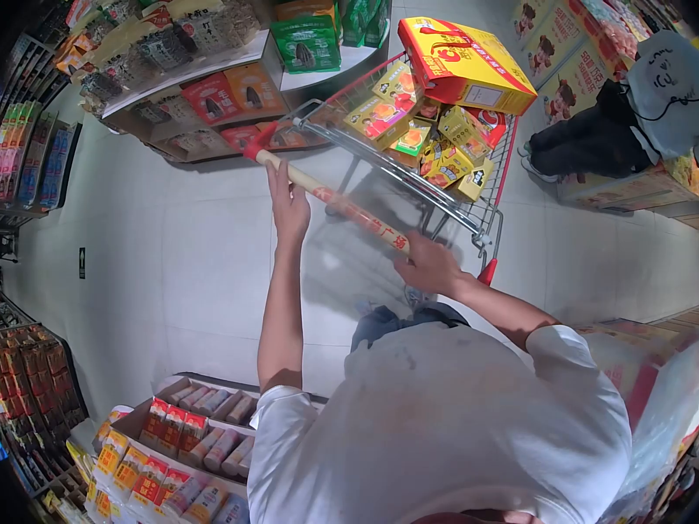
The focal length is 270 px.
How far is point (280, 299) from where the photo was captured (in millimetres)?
399

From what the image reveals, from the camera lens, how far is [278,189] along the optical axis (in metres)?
0.416

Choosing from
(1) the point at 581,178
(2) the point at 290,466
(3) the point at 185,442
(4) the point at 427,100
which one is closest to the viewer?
(2) the point at 290,466

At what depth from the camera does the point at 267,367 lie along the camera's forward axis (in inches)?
14.55

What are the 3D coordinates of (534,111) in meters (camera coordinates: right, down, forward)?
(1.287, -1.065, 1.327)

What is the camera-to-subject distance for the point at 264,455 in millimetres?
237

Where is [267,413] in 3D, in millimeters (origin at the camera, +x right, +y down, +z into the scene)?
(-105, 192, 291)

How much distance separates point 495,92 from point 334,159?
1136mm

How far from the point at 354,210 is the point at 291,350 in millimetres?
246

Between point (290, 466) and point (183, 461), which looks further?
point (183, 461)

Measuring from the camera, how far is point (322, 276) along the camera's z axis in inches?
53.50

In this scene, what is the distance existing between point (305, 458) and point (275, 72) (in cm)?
102.1

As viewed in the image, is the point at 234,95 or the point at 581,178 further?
the point at 581,178

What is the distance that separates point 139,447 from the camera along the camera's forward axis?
549mm

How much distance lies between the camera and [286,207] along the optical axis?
407 millimetres

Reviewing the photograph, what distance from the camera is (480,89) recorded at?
506 mm

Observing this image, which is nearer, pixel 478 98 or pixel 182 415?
pixel 478 98

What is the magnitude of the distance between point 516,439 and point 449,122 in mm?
646

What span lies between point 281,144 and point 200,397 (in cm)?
142.1

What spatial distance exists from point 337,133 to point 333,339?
1.028 metres

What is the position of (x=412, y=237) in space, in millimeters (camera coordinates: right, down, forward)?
(101, -40, 424)

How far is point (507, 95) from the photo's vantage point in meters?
0.513

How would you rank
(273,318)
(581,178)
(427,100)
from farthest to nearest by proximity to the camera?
(581,178), (427,100), (273,318)
